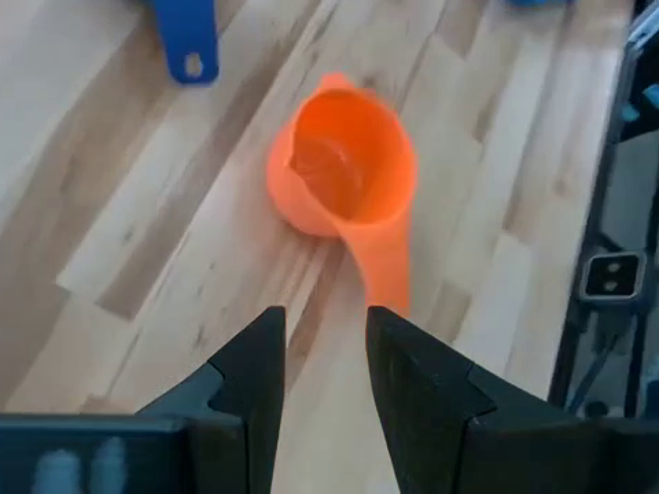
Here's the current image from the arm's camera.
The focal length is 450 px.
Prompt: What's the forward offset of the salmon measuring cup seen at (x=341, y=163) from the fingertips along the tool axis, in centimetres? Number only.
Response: 21.2

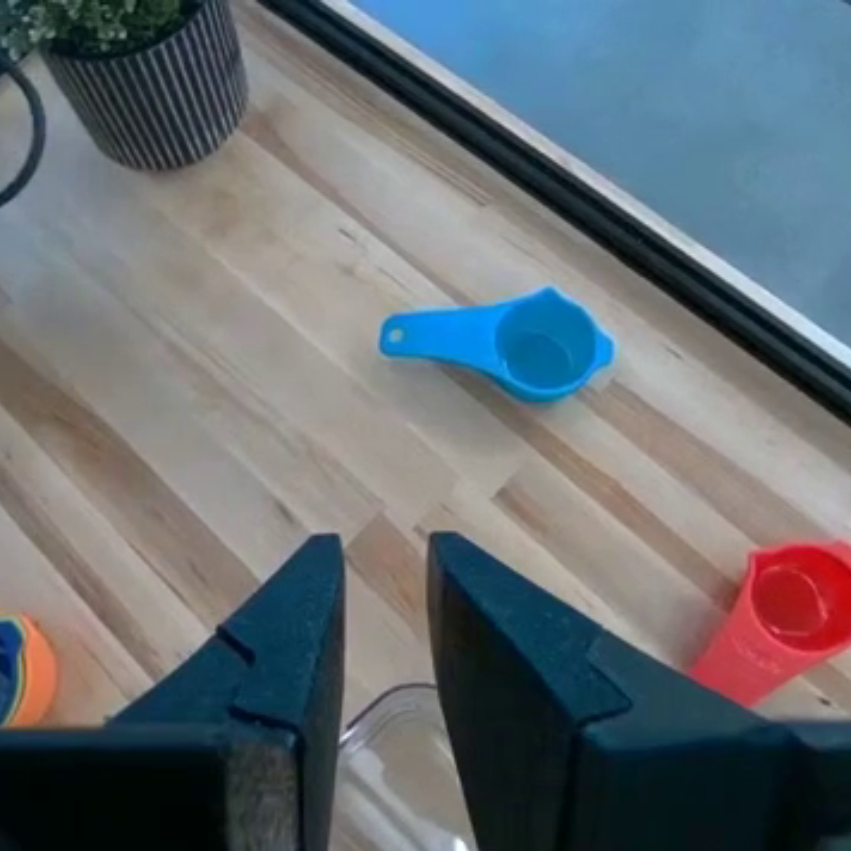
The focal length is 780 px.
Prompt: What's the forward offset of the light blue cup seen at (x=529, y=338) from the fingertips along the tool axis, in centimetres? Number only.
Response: 38.2

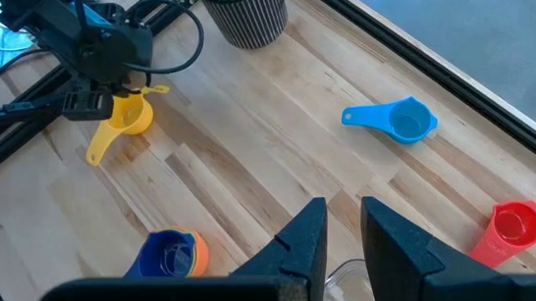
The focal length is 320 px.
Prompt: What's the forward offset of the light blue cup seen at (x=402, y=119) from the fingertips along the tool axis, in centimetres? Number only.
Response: 38.1

